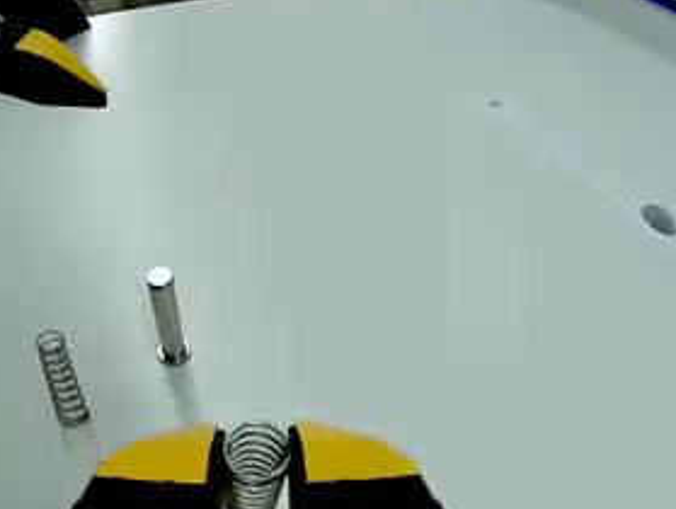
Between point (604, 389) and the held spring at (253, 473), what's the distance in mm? 223 mm
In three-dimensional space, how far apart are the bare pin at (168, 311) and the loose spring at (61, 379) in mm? 69 mm
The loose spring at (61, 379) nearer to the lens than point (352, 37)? yes
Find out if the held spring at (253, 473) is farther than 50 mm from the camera yes
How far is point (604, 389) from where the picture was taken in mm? 255 mm
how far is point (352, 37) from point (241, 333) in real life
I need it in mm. 482 mm
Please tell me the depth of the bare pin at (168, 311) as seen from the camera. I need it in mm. 217 mm
